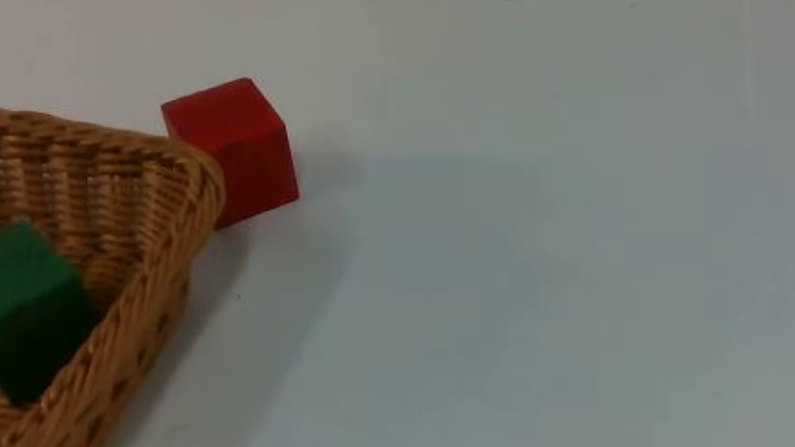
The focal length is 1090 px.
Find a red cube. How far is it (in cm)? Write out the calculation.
Pixel: (225, 120)
Edge pixels: (211, 89), (258, 212)
Span in pixels = √((258 - 211)² + (212 - 89)²) = 132 px
Real span ≈ 6.6 cm
Depth = focal length × real span / span in pixels = 1090 × 6.6 / 132 = 54.5 cm
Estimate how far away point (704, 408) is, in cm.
49.2
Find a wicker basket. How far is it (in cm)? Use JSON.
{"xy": [125, 204], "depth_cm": 52.8}
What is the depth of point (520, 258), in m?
0.56
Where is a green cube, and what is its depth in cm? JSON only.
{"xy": [15, 303], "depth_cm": 45.0}
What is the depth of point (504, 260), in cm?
55.5
